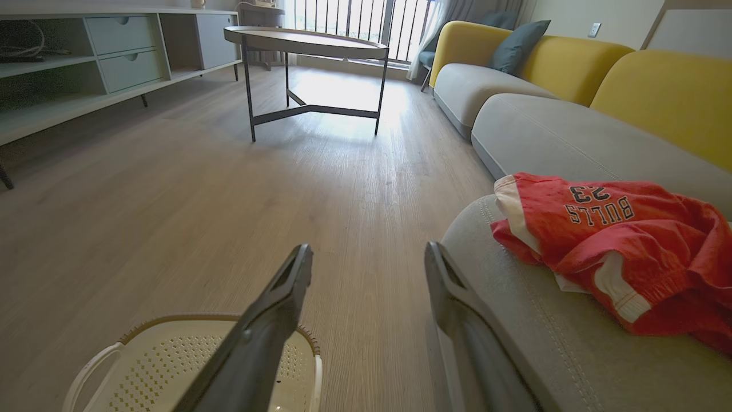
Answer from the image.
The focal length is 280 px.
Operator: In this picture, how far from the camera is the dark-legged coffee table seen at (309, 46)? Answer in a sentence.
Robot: It's roughly 1158mm from the lens.
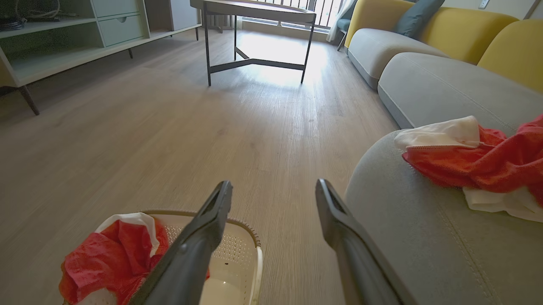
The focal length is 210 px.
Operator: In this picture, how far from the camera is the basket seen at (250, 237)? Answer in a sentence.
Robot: It's roughly 414mm from the lens.
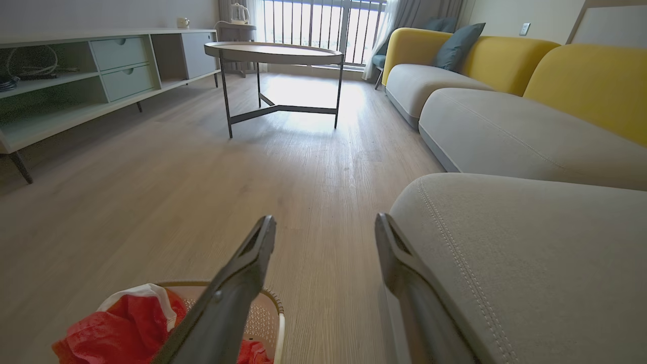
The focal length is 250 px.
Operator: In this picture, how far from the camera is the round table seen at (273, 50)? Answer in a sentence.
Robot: It's roughly 1314mm from the lens.
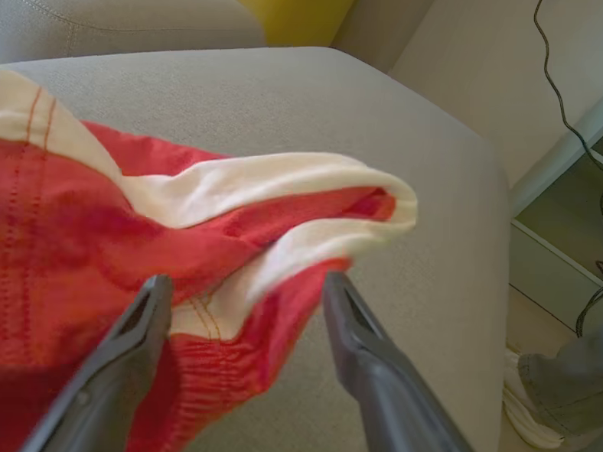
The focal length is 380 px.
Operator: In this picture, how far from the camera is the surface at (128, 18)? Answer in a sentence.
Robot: It's roughly 469mm from the lens.
